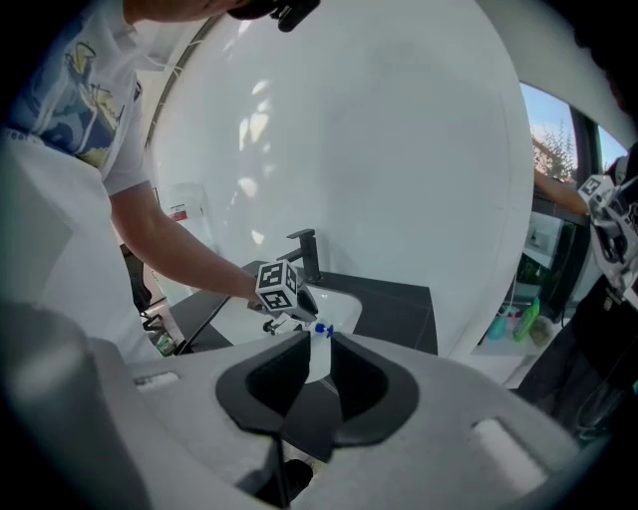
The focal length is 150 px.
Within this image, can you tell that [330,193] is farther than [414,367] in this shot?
Yes

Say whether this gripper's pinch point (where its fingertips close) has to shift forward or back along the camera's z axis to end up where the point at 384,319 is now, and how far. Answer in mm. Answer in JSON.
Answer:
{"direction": "forward", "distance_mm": 232}

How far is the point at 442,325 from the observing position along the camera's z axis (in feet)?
1.445

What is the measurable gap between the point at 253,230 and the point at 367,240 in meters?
0.556

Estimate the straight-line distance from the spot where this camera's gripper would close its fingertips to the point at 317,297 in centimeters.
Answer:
40.8

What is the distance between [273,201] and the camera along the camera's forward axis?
60.3 cm

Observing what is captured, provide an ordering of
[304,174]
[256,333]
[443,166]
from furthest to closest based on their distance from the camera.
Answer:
[304,174]
[256,333]
[443,166]

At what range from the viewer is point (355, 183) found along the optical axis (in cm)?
43.2

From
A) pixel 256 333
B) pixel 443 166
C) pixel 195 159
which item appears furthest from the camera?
pixel 195 159

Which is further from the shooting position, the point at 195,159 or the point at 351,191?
the point at 195,159

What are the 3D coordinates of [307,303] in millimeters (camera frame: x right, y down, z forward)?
(-34, 135, 406)

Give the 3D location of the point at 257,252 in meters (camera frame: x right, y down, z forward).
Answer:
(-0.334, -0.013, 0.776)

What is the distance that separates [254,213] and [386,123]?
640 mm

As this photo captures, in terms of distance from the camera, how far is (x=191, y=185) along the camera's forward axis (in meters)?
0.815

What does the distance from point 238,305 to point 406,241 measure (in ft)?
1.993

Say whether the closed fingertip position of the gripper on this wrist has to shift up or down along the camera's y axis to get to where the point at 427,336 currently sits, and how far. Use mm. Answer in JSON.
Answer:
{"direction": "down", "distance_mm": 125}

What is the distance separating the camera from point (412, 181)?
35.6 cm

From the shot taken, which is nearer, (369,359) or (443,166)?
(369,359)

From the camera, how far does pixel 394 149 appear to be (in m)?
0.345

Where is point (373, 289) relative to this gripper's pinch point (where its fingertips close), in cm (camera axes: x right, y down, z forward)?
(17.7, 5.7, 35.1)

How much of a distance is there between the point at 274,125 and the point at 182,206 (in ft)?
2.660

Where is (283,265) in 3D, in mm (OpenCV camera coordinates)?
(-75, 22, 305)

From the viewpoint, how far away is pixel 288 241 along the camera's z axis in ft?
2.102

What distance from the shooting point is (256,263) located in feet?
2.495

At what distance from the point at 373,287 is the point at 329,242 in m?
0.220

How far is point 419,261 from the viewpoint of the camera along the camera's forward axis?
422 millimetres

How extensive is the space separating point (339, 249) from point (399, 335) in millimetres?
338
